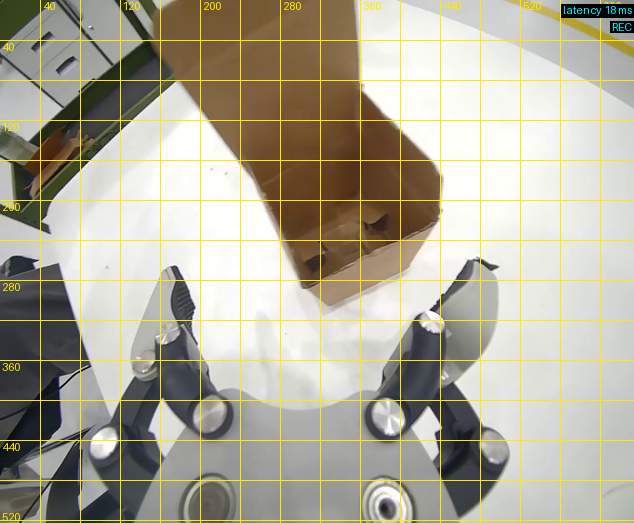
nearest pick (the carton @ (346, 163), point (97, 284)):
carton @ (346, 163)
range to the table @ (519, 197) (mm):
195
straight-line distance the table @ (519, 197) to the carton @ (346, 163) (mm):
158
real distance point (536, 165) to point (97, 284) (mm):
483
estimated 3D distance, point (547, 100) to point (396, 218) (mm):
219
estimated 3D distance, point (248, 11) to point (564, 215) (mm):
264
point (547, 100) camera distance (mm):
214
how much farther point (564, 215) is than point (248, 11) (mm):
99
